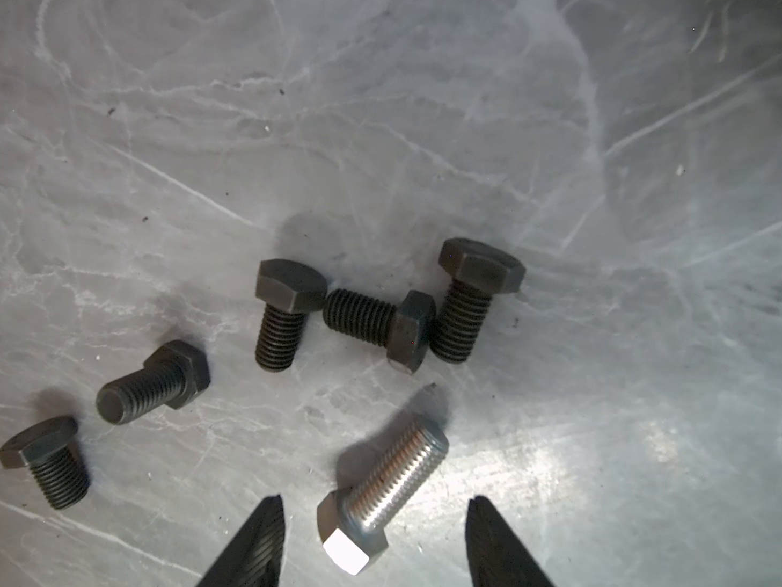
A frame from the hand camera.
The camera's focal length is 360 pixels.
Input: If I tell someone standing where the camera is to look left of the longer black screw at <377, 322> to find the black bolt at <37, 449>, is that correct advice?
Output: yes
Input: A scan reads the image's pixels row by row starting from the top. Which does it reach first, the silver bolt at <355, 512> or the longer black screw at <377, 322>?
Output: the longer black screw
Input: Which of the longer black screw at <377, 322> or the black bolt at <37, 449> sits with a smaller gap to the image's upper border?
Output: the longer black screw
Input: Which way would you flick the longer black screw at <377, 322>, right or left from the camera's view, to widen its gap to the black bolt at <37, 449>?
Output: right
